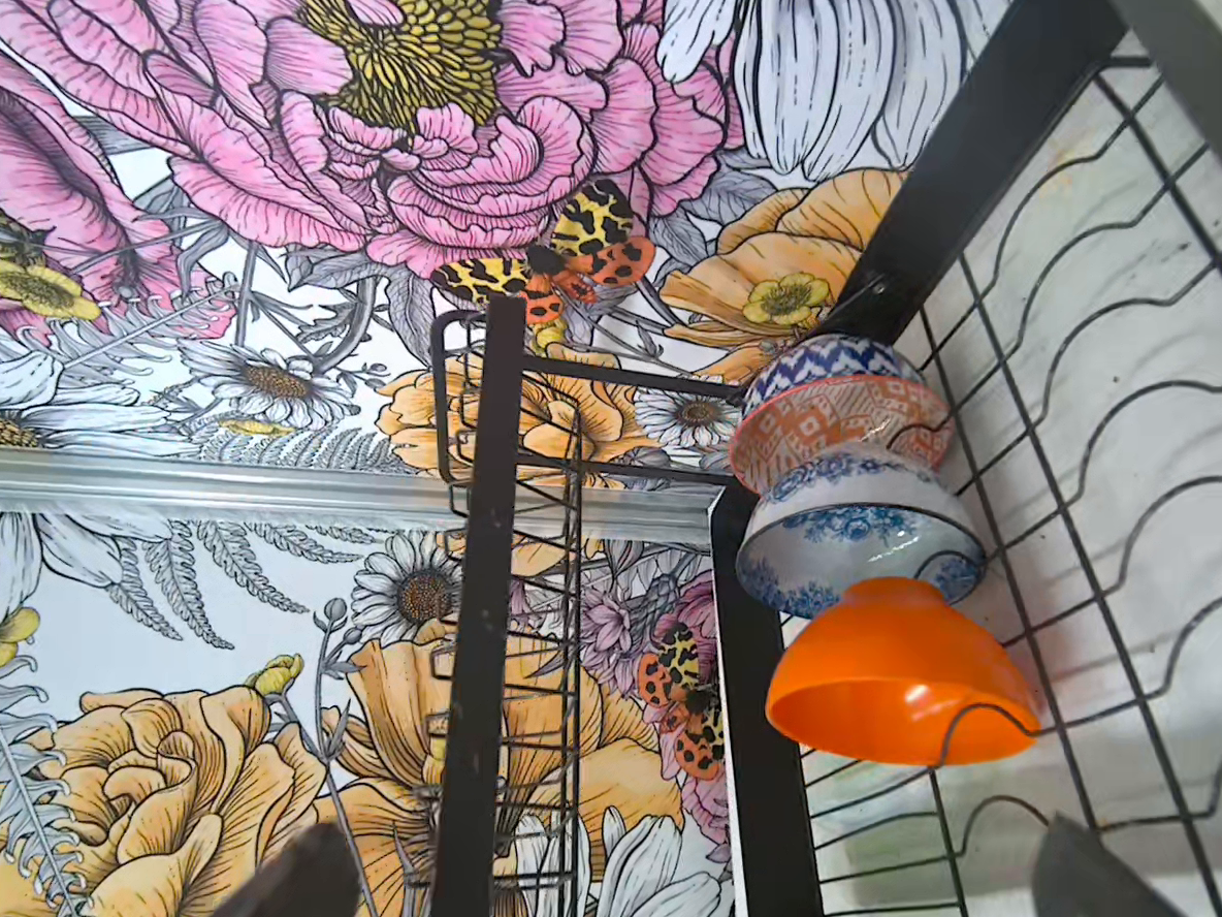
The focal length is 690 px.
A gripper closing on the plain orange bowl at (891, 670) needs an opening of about 9.7 cm.
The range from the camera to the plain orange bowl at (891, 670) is 27.1 cm.
